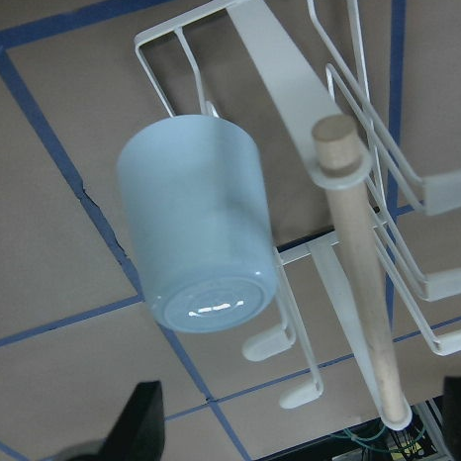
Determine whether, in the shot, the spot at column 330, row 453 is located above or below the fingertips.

Below.

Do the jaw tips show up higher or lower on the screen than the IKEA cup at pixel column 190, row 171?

Lower.

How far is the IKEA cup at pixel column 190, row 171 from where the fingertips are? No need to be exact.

0.09 meters.

